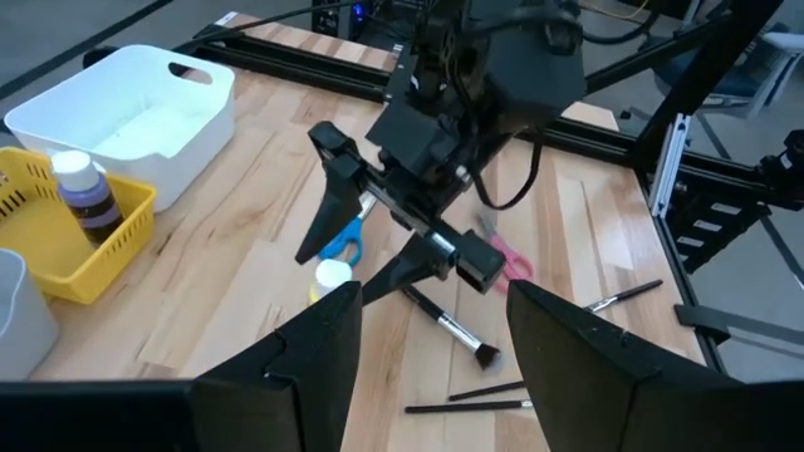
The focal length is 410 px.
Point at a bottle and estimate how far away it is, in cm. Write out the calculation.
Pixel: (84, 190)
Opposite edges: (68, 205), (106, 181)
Span in the image = sqrt((106 - 68)^2 + (205 - 181)^2) = 45 px
Actual span ≈ 3.6 cm
Depth = focal length * actual span / span in the image = 410 * 3.6 / 45 = 32.8 cm
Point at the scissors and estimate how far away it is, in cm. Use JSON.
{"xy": [518, 270], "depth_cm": 46.4}
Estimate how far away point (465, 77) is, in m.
0.258
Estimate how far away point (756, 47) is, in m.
1.932
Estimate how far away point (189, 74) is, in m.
0.571
